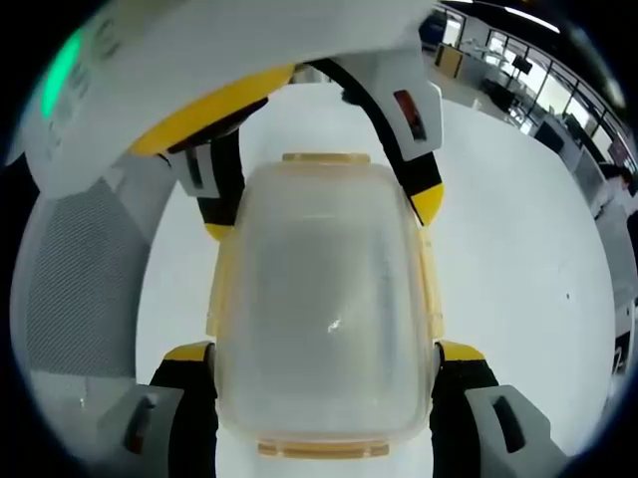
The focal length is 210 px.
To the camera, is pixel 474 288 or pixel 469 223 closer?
pixel 474 288

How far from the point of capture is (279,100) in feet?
1.06

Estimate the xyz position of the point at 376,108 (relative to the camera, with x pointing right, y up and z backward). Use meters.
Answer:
(0.019, 0.049, -0.062)

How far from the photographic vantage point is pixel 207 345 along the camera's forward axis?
9.3cm

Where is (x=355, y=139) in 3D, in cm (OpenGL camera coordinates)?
(4.6, 14.5, -26.0)

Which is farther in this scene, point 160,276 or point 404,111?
point 160,276

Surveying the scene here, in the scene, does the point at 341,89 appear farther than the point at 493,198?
Yes

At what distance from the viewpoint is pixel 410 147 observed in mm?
74

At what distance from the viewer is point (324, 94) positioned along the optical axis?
334mm

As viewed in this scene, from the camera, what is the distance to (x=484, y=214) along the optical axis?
21.0 centimetres

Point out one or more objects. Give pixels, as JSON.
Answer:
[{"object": "clear plastic food container", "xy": [325, 319]}, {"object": "grey perforated panel", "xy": [71, 269]}]

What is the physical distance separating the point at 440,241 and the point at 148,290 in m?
0.32

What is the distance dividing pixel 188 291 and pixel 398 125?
0.21 m

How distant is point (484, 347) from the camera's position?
0.14 meters

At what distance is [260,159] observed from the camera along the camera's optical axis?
0.797ft

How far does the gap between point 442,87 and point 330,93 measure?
10.918ft

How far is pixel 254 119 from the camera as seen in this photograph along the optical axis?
0.952 ft

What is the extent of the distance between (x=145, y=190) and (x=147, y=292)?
0.448 feet
